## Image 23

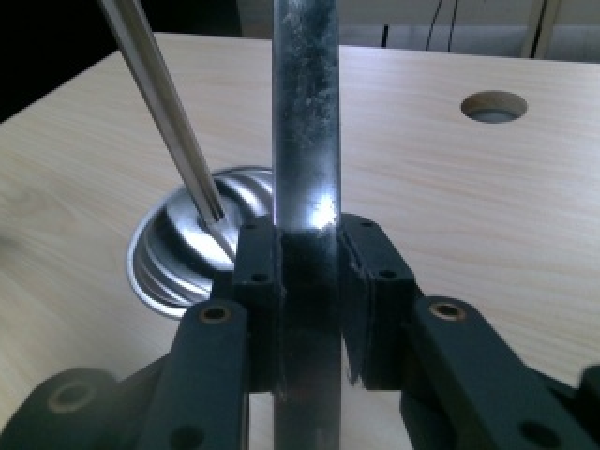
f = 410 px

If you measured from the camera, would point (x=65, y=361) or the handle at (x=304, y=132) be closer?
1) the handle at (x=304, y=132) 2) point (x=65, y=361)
1) the handle at (x=304, y=132)
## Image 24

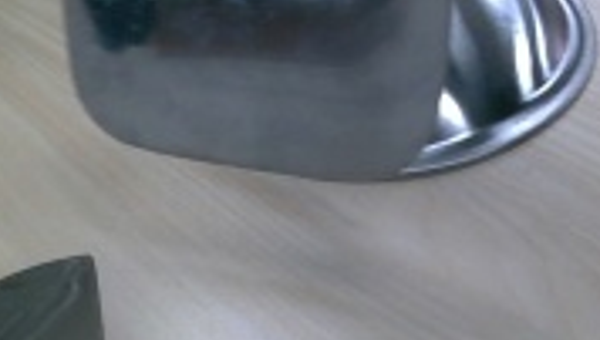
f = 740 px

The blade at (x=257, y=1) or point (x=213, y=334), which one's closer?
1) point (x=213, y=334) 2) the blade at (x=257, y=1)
2) the blade at (x=257, y=1)
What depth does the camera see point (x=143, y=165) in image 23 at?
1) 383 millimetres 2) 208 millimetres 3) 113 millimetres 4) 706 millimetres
1) 383 millimetres
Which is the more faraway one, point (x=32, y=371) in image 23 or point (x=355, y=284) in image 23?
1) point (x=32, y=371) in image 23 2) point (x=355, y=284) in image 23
1) point (x=32, y=371) in image 23
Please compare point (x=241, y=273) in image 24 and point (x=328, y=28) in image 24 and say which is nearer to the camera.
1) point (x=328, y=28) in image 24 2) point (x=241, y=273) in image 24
1) point (x=328, y=28) in image 24
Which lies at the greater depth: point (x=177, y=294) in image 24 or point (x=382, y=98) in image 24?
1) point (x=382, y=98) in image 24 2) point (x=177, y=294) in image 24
2) point (x=177, y=294) in image 24
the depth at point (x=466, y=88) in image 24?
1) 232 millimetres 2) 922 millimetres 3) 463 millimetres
1) 232 millimetres
